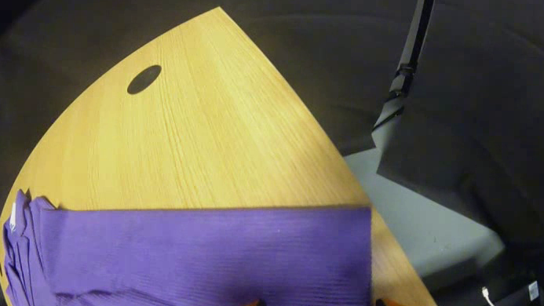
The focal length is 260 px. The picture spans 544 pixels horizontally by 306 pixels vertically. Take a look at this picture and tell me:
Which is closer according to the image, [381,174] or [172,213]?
[172,213]

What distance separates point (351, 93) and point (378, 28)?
0.253 m

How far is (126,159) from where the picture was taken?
227 millimetres

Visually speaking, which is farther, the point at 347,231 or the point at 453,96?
the point at 453,96

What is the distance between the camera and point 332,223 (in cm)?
13.2

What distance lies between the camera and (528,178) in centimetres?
35.4

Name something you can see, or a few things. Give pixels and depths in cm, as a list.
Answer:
- wooden table [203, 129]: 20.6 cm
- purple garment [203, 278]: 13.4 cm

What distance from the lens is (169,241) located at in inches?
6.12

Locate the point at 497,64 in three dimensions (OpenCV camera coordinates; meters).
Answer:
(0.400, -0.226, 0.306)

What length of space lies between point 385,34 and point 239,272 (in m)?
0.546

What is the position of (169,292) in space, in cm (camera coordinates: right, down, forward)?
(-7.4, 9.9, 13.5)

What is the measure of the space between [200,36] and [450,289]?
0.814 meters

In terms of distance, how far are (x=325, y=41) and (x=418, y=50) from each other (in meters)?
0.217

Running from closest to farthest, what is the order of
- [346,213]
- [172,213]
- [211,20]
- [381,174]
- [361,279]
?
[361,279]
[346,213]
[172,213]
[211,20]
[381,174]

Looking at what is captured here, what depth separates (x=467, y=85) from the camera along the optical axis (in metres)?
0.400

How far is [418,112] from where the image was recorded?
57.0cm

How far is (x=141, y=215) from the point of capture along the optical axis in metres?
0.183

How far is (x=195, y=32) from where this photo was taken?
0.316 metres
